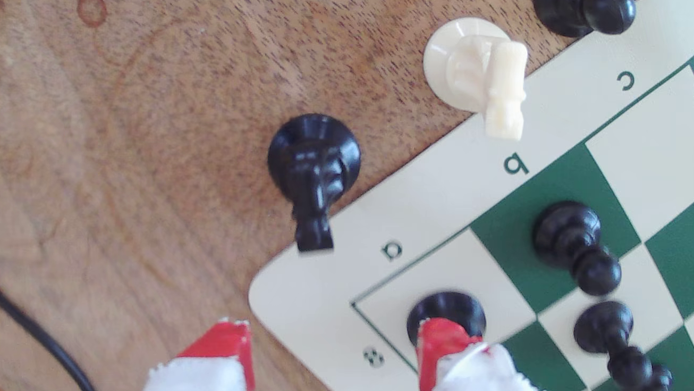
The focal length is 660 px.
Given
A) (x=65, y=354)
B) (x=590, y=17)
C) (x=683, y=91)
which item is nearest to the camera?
(x=590, y=17)

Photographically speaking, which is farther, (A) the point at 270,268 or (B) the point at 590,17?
(A) the point at 270,268

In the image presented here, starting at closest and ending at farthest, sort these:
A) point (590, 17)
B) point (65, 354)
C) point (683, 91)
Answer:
1. point (590, 17)
2. point (683, 91)
3. point (65, 354)

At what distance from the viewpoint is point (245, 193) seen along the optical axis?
159mm

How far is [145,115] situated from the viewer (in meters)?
0.151

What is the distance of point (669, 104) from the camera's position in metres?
0.150

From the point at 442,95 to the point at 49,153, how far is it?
10.0cm

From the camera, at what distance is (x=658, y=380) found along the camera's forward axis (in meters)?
0.178

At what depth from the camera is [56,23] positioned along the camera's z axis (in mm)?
141

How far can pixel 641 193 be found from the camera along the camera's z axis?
0.160 m

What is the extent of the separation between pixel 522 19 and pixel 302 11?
51mm

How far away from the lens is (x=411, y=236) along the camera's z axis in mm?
163

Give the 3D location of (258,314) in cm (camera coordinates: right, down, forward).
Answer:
(-2.3, 3.1, 17.0)

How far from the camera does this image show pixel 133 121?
152 mm

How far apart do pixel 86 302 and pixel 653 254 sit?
0.527 ft

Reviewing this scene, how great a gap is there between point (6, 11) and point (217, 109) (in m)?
0.064

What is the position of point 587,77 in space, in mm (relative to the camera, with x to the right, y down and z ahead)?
(58, -29, 148)

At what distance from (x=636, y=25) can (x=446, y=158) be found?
6.0 cm

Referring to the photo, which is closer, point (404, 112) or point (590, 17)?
point (590, 17)

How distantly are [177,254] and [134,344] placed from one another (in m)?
0.035

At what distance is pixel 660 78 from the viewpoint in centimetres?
14.8

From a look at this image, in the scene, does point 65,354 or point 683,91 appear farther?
point 65,354

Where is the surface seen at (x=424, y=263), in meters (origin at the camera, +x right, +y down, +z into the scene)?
(0.020, 0.017, 0.165)
